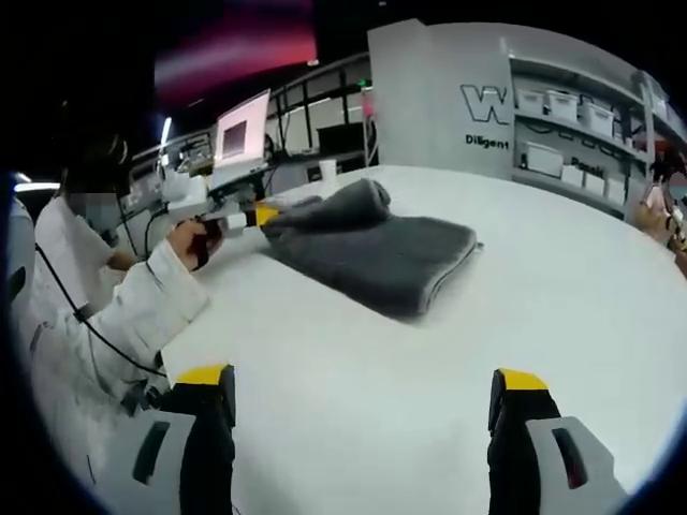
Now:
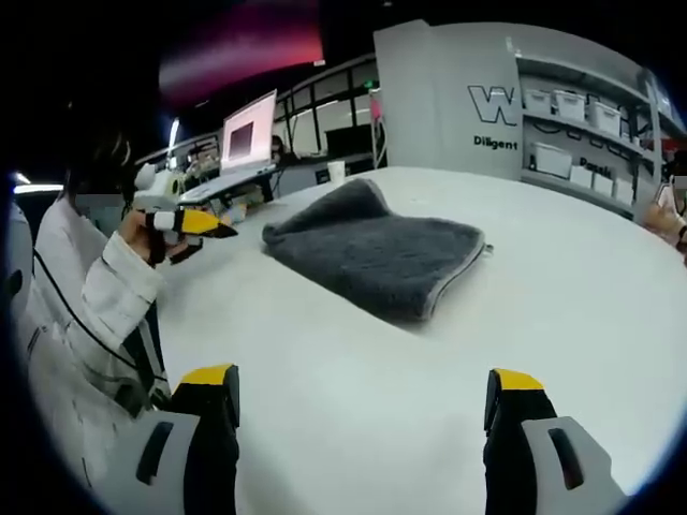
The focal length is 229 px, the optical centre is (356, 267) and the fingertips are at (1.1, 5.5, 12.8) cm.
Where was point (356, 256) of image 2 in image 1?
[354, 254]
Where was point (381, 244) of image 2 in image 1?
[378, 242]
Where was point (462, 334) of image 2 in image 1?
[456, 328]
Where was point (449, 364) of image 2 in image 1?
[444, 356]
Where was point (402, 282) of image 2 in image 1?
[398, 278]
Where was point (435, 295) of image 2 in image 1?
[429, 290]
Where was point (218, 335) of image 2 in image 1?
[215, 332]
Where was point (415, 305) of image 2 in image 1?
[411, 300]
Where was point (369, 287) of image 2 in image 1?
[366, 282]
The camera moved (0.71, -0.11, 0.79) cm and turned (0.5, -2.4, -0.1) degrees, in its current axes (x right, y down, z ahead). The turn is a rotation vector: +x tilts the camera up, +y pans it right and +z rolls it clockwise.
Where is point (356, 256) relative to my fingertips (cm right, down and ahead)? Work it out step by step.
Match in image 1: (354, 254)
Lens distortion: small
With the camera's turn undone = (354, 254) rotated by (-0.5, 2.4, 0.1) degrees = (364, 256)
Shift in x = 364 - 356 = 8 px, too small to triangulate
Depth by eye ≈ 27.5 cm
Right of the camera = (x - centre x) · depth / focal length = (356 - 356) · 27.5 / 229 = 0.0 cm
Down from the camera = (y - centre y) · depth / focal length = (256 - 267) · 27.5 / 229 = -1.3 cm
From the fingertips = (right, down, depth) - fingertips = (0.0, -1.3, 27.5) - (1.1, 5.5, 12.8) = (-1.1, -6.8, 14.7) cm
Between the fingers? no
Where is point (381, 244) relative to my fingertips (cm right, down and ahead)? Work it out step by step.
Match in image 1: (378, 242)
Lens distortion: small
With the camera's turn undone = (378, 242) rotated by (-0.5, 2.4, 0.1) degrees = (388, 244)
Shift in x = 388 - 381 = 7 px, too small to triangulate
Depth by eye ≈ 29.2 cm
Right of the camera = (x - centre x) · depth / focal length = (381 - 356) · 29.2 / 229 = 3.2 cm
Down from the camera = (y - centre y) · depth / focal length = (244 - 267) · 29.2 / 229 = -2.9 cm
From the fingertips = (right, down, depth) - fingertips = (3.2, -2.9, 29.2) - (1.1, 5.5, 12.8) = (2.1, -8.4, 16.4) cm
Between the fingers? no
